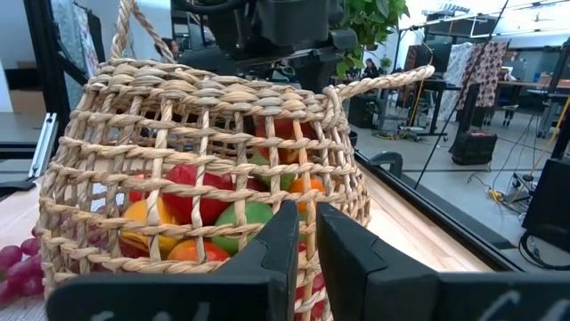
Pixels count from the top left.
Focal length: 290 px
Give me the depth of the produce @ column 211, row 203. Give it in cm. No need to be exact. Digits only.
18
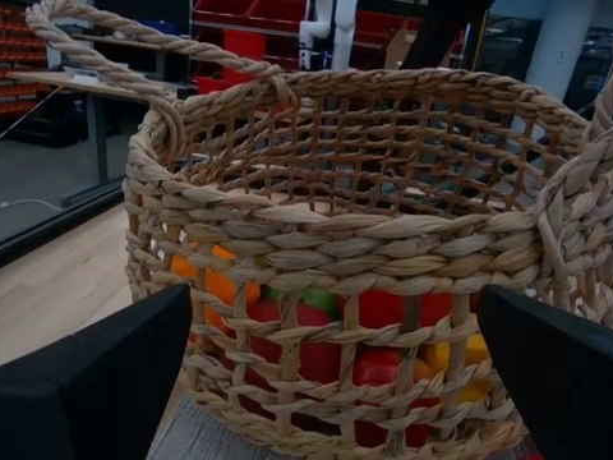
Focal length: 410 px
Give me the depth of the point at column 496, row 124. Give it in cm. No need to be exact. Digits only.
33
